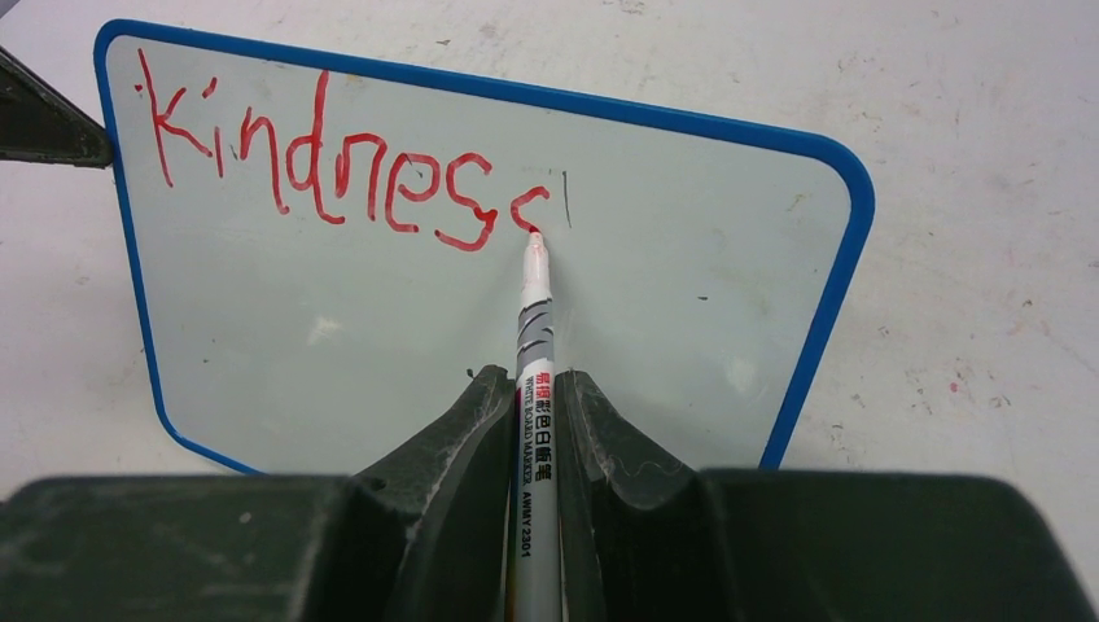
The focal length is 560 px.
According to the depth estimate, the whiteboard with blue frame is 22.5 cm from the camera.
